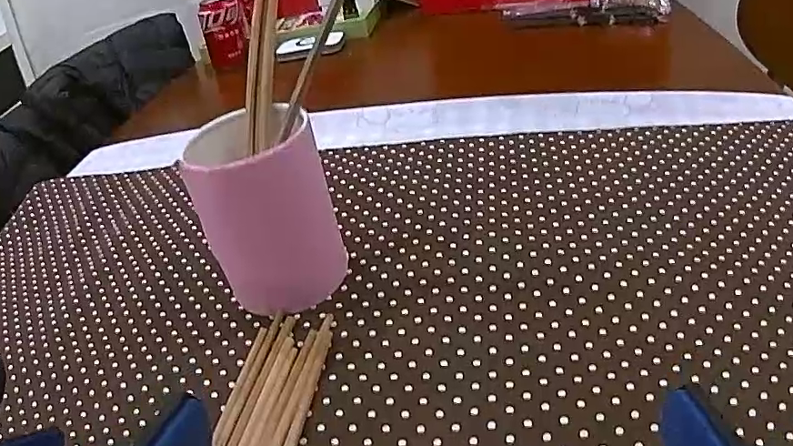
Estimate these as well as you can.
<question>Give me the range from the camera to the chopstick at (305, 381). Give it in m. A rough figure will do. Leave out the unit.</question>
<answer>0.29</answer>
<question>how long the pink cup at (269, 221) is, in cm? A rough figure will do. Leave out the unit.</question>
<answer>13</answer>
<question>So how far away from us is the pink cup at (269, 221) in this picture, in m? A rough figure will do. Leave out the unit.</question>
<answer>0.30</answer>
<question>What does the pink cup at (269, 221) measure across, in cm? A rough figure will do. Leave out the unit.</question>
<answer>8</answer>
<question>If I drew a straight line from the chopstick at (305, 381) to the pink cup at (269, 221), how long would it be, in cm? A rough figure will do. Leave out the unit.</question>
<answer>9</answer>
